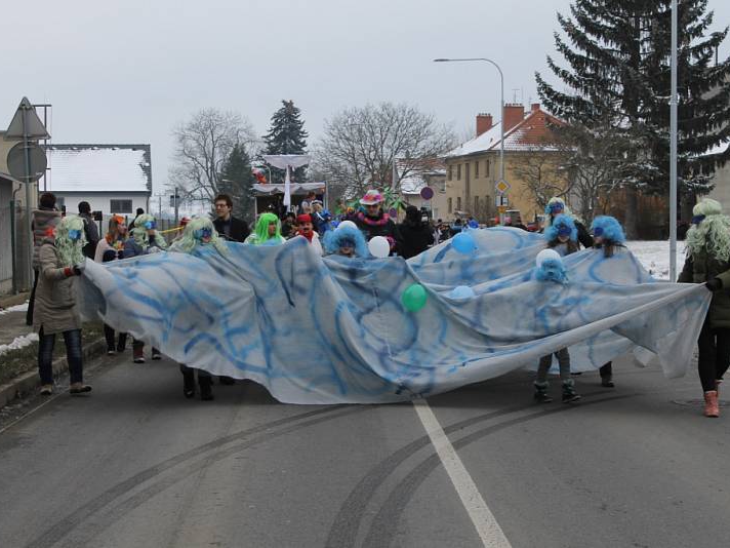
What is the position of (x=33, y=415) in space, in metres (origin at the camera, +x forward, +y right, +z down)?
(9.51, -2.97, 1.26)

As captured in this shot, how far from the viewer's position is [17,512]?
6.24 meters

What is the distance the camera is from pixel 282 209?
92.7 feet

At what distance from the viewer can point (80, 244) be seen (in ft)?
33.1

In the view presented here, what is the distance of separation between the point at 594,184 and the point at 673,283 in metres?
36.9

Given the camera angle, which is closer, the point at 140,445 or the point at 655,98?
the point at 140,445

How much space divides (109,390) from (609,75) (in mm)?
42131

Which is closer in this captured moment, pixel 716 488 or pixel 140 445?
pixel 716 488

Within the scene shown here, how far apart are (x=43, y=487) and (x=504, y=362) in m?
4.51

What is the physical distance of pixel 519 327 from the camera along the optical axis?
10.2 meters

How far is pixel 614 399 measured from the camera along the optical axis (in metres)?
10.2

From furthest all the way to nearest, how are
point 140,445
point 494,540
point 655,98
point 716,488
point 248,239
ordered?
point 655,98, point 248,239, point 140,445, point 716,488, point 494,540

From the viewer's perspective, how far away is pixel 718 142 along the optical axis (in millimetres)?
48892

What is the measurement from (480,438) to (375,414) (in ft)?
4.55

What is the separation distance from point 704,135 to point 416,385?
141ft

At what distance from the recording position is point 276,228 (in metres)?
12.6

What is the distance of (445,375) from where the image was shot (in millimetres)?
9842

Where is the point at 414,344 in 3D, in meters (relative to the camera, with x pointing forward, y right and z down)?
(10.23, 0.48, 0.68)

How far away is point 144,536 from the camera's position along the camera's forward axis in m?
5.69

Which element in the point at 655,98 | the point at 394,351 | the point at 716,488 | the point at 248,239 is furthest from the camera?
the point at 655,98

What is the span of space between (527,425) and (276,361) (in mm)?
2550

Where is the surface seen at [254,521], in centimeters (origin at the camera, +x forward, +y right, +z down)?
(597, -62, 139)

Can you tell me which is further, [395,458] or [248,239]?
[248,239]
